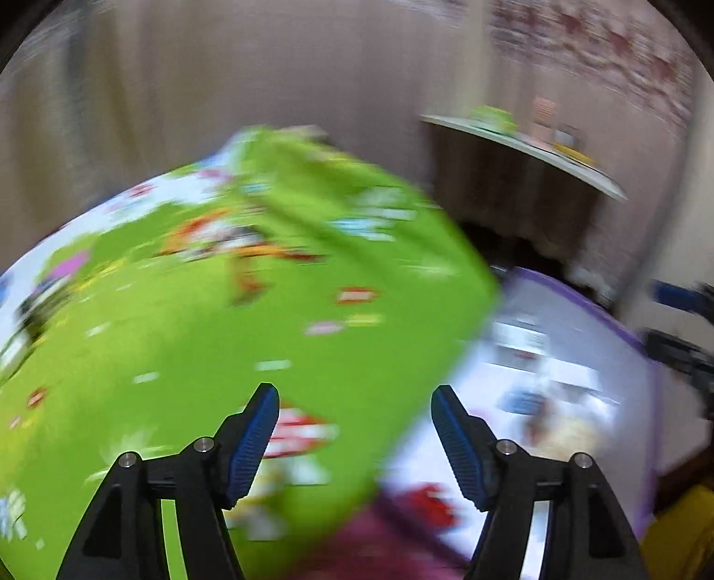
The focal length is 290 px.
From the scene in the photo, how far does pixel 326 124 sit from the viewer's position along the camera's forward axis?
0.634 m

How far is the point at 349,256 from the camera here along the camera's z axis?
32.3 centimetres

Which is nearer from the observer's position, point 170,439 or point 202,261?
point 170,439

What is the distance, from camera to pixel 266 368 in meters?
0.215

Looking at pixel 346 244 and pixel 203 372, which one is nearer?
pixel 203 372

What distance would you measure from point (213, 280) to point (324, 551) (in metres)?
0.281

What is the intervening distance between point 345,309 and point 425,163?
917 millimetres

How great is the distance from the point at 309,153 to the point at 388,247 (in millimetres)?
186

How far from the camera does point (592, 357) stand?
265mm

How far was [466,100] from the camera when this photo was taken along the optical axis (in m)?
0.955

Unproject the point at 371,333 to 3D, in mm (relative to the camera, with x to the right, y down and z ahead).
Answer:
(12, 38, 247)

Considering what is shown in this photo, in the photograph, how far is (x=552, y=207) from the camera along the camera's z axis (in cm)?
124.0

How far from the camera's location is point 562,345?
0.278m

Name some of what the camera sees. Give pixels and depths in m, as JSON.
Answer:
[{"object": "green cartoon tablecloth", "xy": [266, 317], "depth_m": 0.256}]

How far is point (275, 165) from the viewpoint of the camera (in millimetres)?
414

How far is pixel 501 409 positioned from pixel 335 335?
0.533ft

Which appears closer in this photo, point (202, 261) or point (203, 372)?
point (203, 372)

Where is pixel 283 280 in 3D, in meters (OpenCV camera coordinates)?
(-0.078, -0.011, 0.296)
